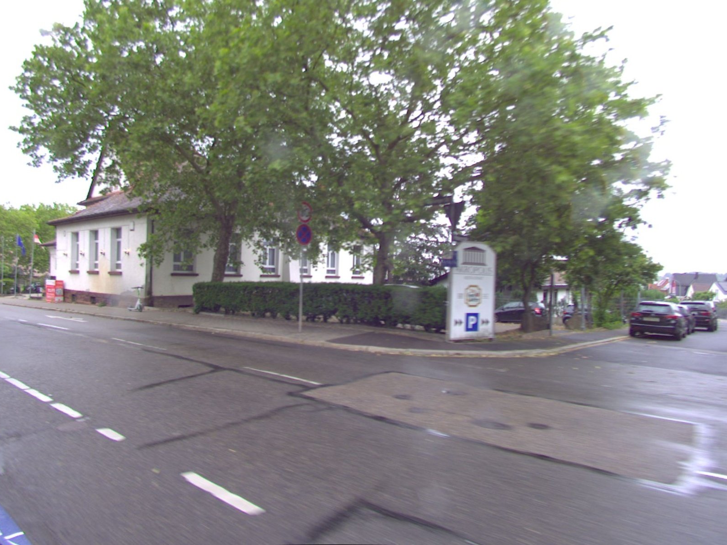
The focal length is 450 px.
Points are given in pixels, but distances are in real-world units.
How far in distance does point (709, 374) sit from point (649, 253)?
4873mm

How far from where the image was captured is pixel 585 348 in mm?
13911

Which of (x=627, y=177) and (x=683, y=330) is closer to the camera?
(x=627, y=177)

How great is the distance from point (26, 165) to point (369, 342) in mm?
13361

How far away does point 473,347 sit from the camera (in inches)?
442

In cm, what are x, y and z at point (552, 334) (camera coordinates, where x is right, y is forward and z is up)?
(643, 1595, -205)

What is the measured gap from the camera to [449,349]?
10.9m

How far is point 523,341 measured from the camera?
1358cm

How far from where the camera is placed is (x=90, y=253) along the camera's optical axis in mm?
26581

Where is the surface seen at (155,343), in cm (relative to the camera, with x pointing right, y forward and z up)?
(-528, 1122, -175)

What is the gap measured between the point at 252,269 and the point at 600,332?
61.3ft

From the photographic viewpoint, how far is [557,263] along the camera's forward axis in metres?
15.4

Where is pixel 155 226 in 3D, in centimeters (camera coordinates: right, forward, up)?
(-1066, 2258, 226)

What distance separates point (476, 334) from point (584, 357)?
2550 mm

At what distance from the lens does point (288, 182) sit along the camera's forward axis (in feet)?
44.1

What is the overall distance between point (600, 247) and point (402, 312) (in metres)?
6.45

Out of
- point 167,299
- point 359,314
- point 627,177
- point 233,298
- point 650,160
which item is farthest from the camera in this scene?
point 167,299

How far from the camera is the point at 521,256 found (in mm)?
13302

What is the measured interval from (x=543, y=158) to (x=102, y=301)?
2511 cm

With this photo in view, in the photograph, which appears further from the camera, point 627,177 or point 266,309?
point 266,309

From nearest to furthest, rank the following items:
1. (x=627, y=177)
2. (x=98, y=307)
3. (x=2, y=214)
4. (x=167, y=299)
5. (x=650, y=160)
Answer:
1. (x=650, y=160)
2. (x=627, y=177)
3. (x=167, y=299)
4. (x=98, y=307)
5. (x=2, y=214)

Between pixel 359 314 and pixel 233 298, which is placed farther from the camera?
pixel 233 298

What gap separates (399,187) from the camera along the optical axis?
10.8 m
